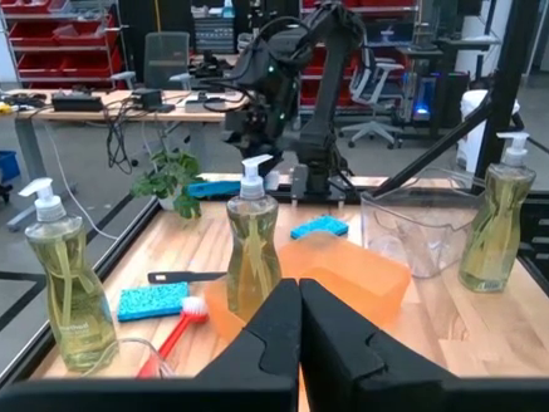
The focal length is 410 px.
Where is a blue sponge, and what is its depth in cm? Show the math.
Position in the image: (155, 300)
Opposite edges: (118, 306), (183, 297)
Size in pixels = sqrt((183 - 118)^2 + (306 - 297)^2) = 66 px
True size ≈ 9.7 cm
Depth = focal length * true size / size in pixels = 410 * 9.7 / 66 = 60.3 cm
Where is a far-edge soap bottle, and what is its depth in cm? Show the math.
Position in the image: (493, 243)
Opposite edges: (478, 292), (525, 133)
Size in pixels = sqrt((525 - 478)^2 + (292 - 133)^2) = 166 px
True size ≈ 25.2 cm
Depth = focal length * true size / size in pixels = 410 * 25.2 / 166 = 62.2 cm
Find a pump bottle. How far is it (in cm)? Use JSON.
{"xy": [79, 315], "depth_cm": 48.4}
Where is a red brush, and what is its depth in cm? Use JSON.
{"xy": [194, 307], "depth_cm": 57.8}
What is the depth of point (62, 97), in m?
2.20
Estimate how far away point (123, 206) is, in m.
2.92
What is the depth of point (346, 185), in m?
0.97
